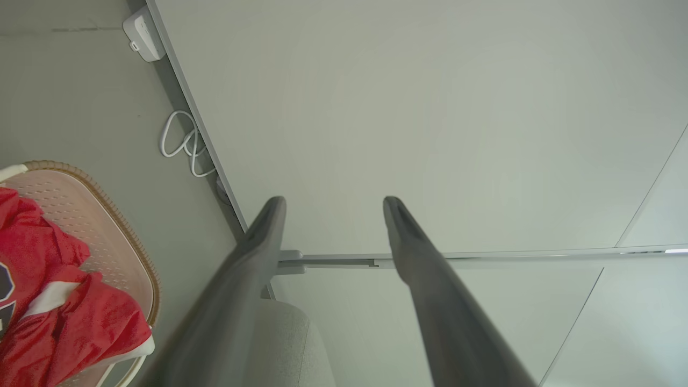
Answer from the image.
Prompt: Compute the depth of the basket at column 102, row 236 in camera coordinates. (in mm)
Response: 382 millimeters

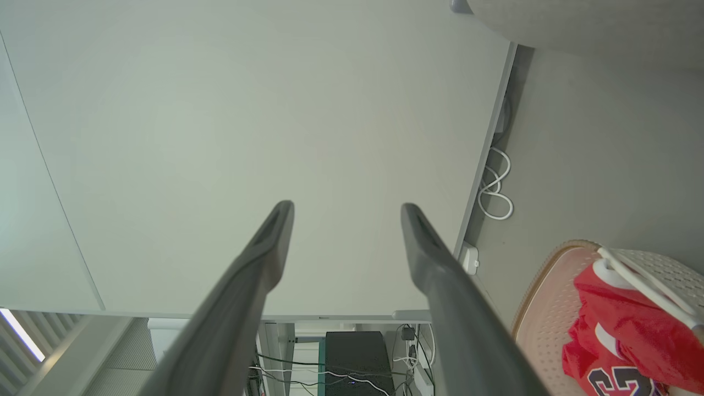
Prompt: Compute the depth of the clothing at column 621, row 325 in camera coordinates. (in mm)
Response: 292 millimeters

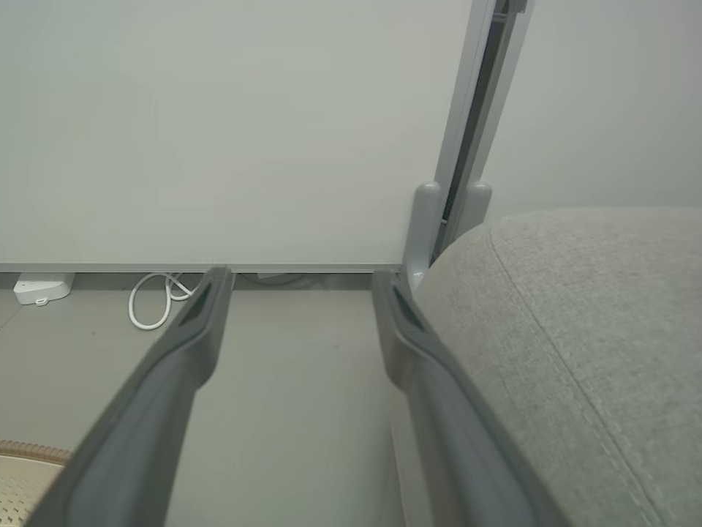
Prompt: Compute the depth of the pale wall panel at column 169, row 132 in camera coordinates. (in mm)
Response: 487 millimeters

